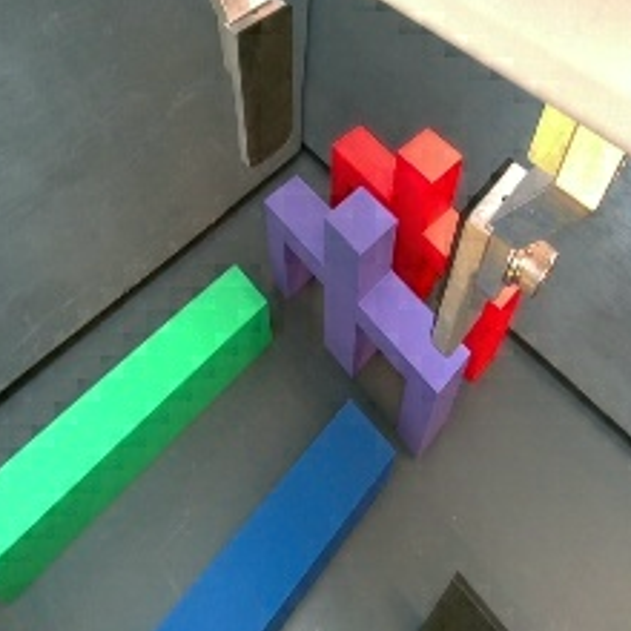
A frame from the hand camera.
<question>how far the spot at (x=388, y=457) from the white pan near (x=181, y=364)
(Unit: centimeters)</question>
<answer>no white pan in view</answer>
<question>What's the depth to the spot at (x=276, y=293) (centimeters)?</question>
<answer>35.9 cm</answer>
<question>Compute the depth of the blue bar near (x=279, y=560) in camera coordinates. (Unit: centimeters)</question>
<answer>23.2 cm</answer>
